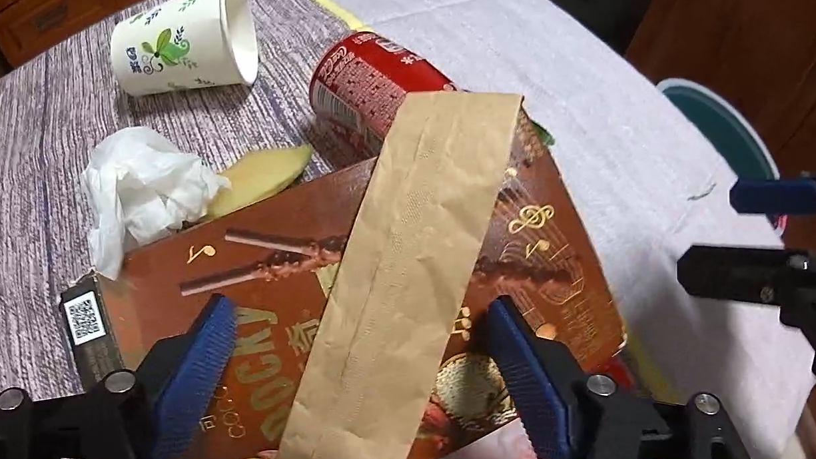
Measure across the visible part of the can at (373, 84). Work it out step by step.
Physical size ~ 6.0 cm
Endpoints: (325, 124), (413, 53)
Size in pixels = sqrt((413 - 325)**2 + (124 - 53)**2) = 113 px
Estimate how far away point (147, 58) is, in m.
0.24
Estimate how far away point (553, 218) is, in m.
0.13
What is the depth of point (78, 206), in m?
0.20
